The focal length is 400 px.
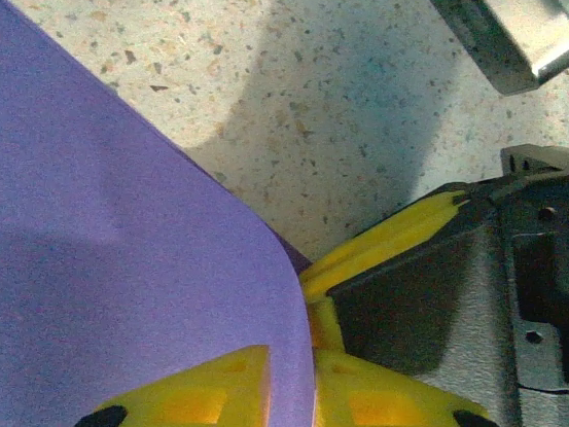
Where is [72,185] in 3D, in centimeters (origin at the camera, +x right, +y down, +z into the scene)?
(-5.2, -0.7, 9.8)

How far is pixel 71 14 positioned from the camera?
97 mm

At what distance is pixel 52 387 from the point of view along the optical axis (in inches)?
3.76

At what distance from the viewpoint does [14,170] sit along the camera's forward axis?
0.302 ft

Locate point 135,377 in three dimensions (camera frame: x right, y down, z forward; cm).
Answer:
(-3.9, 4.3, 10.4)

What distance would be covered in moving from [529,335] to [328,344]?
1.67 inches

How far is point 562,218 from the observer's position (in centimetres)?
7.4

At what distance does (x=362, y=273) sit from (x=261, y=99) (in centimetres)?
6.3

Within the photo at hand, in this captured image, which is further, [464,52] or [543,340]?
[464,52]

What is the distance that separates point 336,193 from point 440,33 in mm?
80

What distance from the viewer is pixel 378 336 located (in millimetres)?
86

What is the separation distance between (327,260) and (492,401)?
57 millimetres

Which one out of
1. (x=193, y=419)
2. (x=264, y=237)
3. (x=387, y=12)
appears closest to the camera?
(x=193, y=419)

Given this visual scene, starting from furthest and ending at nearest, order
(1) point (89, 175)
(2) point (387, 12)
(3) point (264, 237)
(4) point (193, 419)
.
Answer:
(2) point (387, 12) → (3) point (264, 237) → (1) point (89, 175) → (4) point (193, 419)

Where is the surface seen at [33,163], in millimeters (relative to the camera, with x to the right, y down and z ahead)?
(-59, -12, 94)

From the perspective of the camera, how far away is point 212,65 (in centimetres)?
11.4

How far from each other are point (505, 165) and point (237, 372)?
0.355 ft

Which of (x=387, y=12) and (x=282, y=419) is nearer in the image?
(x=282, y=419)

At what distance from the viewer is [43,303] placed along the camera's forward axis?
95 millimetres

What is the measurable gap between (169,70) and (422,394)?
97mm

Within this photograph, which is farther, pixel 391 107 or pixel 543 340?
pixel 391 107

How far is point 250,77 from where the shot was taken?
0.391ft

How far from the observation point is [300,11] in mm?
127
